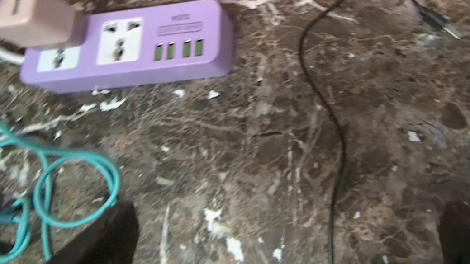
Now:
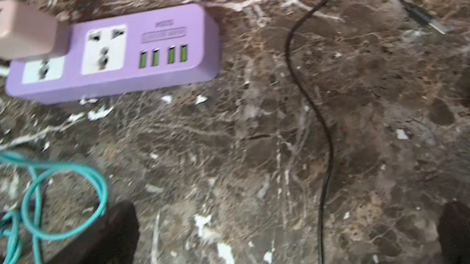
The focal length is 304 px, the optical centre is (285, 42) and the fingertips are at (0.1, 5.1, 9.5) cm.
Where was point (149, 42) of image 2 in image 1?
[164, 35]
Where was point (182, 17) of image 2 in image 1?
[199, 12]
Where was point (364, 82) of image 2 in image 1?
[377, 83]
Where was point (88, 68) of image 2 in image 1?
[103, 58]
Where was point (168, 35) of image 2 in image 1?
[184, 29]
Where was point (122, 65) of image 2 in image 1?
[137, 57]
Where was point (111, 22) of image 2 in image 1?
[128, 14]
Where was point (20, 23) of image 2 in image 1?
[40, 11]
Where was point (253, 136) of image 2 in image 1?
[265, 133]
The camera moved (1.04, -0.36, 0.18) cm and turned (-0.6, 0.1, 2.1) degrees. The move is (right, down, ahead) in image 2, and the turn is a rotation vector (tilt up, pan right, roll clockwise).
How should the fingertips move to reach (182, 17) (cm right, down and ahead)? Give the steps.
Match in image 1: (199, 12)
Lens distortion: small
With the camera's turn undone = (199, 12) rotated by (0.6, -0.1, -2.1) degrees = (197, 12)
Shift in x = 197 - 182 = 15 px
Pixels from centre = 197 - 285 = -88 px
Depth = (focal length × move right - pixels from centre × move ahead) / shift = (304 × 1.04 - (-88) × 0.18) / 15 = (316.16 - (-15.84)) / 15 = 332 / 15 = 22.1 cm
Right of the camera = (x - centre x) × depth / focal length = (182 - 285) × 22.1 / 304 = -7.5 cm
Down from the camera = (y - centre y) × depth / focal length = (17 - 42) × 22.1 / 304 = -1.8 cm
From the fingertips = (right, down, depth) - fingertips = (-7.5, -1.8, 22.1) - (0.1, 5.1, 9.5) = (-7.6, -6.9, 12.6) cm
Between the fingers? no
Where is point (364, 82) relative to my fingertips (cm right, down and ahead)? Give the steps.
Match in image 1: (377, 83)
Lens distortion: small
With the camera's turn undone = (377, 83) rotated by (0.6, -0.1, -2.1) degrees = (378, 76)
Shift in x = 378 - 364 = 14 px
Pixels from centre = 378 - 285 = 93 px
Depth = (focal length × move right - pixels from centre × move ahead) / shift = (304 × 1.04 - 93 × 0.18) / 14 = (316.16 - 16.74) / 14 = 299.42 / 14 = 21.4 cm
Right of the camera ≈ 5.5 cm
Down from the camera ≈ 2.6 cm
From the fingertips = (right, down, depth) - fingertips = (5.5, 2.6, 21.4) - (0.1, 5.1, 9.5) = (5.4, -2.5, 11.9) cm
Between the fingers? no
